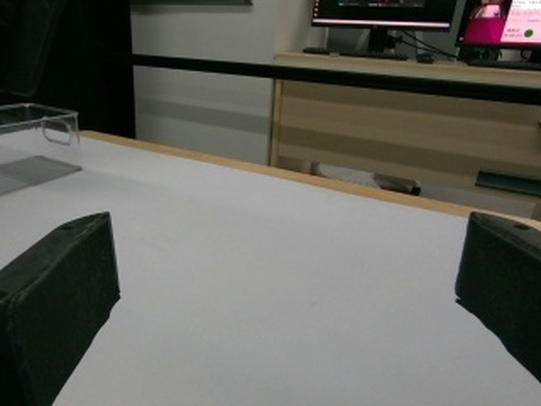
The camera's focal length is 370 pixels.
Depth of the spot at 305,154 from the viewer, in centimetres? Looks like 159.9cm.
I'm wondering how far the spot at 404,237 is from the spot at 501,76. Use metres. ~1.097m
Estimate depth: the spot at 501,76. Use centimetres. I'd say 117.7cm.
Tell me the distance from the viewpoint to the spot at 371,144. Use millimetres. It's about 1467mm away.
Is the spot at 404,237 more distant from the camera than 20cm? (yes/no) yes
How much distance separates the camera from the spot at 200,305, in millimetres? Approximately 251mm.
